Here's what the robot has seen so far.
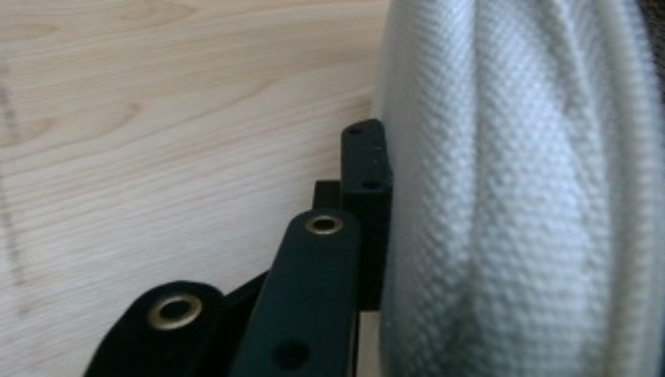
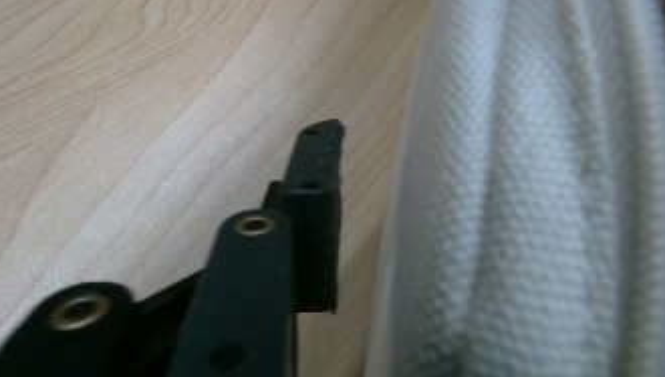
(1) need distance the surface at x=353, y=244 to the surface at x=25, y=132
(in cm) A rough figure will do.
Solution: Approximately 10 cm.
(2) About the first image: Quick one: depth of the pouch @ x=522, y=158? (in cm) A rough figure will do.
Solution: It's roughly 6 cm from the lens.
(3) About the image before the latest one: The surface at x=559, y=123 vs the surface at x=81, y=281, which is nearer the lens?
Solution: Closer: the surface at x=559, y=123
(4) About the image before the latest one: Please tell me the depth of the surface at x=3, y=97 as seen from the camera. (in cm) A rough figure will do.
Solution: Depth: 18 cm.
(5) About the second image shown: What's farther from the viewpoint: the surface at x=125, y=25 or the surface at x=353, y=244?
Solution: My answer is the surface at x=125, y=25.
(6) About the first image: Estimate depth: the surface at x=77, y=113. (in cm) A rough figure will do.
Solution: Close to 19 cm.
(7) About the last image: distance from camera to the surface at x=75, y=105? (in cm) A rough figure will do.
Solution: The surface at x=75, y=105 sits about 14 cm away.
